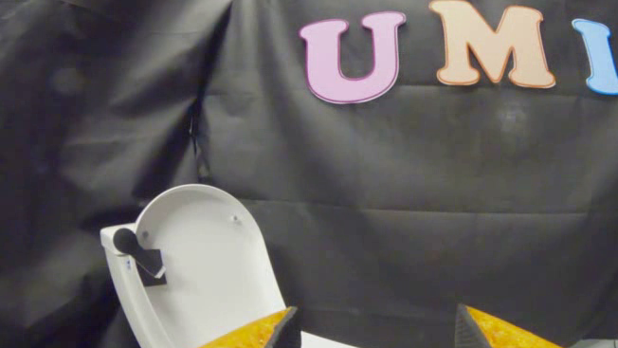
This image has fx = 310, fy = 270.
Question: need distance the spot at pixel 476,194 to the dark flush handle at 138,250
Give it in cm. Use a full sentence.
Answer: The actual distance between the spot at pixel 476,194 and the dark flush handle at 138,250 is close to 75.8 cm.

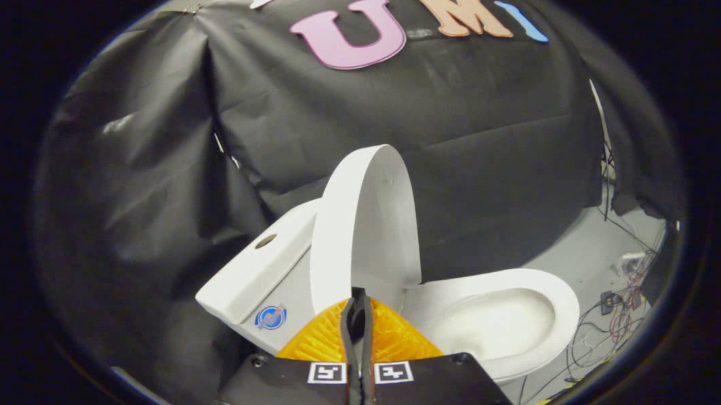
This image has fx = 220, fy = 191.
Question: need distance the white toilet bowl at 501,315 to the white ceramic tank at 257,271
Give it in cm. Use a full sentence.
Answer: The actual distance between the white toilet bowl at 501,315 and the white ceramic tank at 257,271 is close to 45.5 cm.

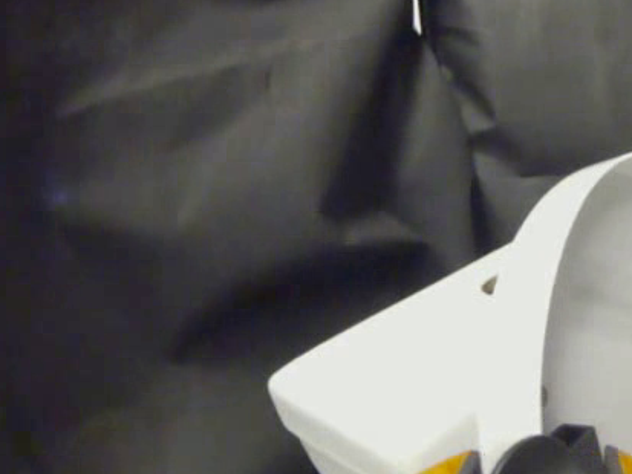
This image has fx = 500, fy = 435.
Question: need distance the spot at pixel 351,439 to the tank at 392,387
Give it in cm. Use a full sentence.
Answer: The actual distance between the spot at pixel 351,439 and the tank at 392,387 is close to 3.8 cm.

